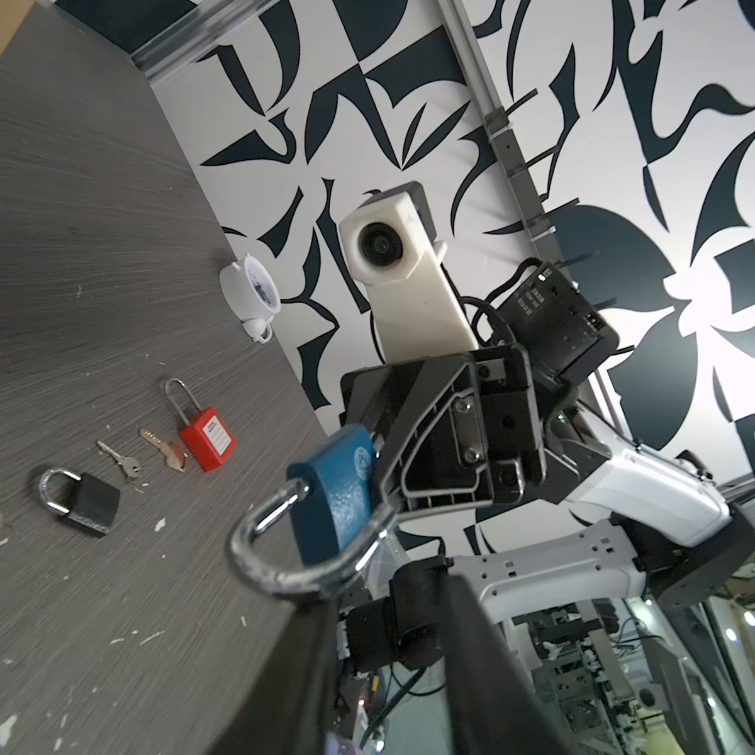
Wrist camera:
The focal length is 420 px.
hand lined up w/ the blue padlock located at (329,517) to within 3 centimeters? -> yes
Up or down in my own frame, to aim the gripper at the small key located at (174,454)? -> down
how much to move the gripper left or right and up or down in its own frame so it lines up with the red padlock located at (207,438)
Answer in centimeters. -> left 16.0 centimeters; down 14.8 centimeters
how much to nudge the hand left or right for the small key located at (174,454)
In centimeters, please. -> left 18.3 centimeters
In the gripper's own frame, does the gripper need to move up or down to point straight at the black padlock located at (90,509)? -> down
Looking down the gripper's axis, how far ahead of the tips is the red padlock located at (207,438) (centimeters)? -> 26.2 centimeters
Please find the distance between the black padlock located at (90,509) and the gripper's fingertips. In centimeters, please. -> 26.2 centimeters
